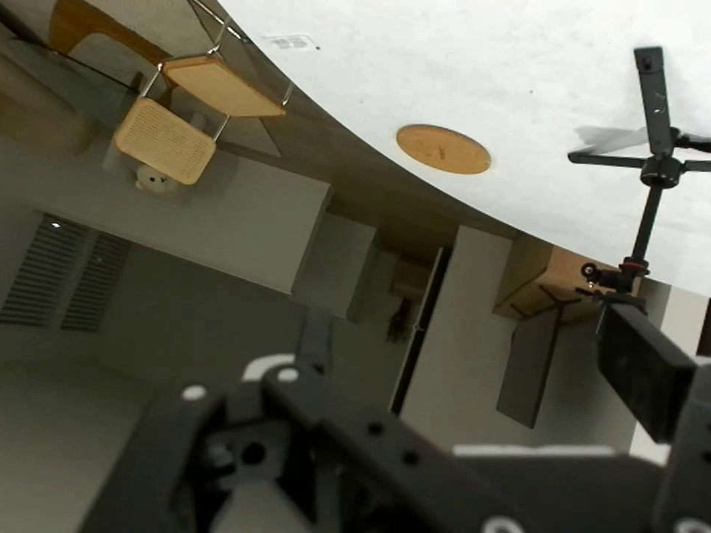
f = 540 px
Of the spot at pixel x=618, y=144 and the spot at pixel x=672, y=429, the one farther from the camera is the spot at pixel x=618, y=144.
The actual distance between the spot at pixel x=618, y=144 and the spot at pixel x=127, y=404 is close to 4.94 meters.
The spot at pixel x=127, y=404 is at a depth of 4.85 meters.
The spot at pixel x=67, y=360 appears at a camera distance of 5.79 meters.
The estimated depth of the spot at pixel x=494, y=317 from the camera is 3.92 meters.
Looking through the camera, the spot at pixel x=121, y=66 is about 3.90 meters away.
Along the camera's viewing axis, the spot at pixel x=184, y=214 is 5.01 meters out.
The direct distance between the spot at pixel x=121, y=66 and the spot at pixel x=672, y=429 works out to 4.41 meters.
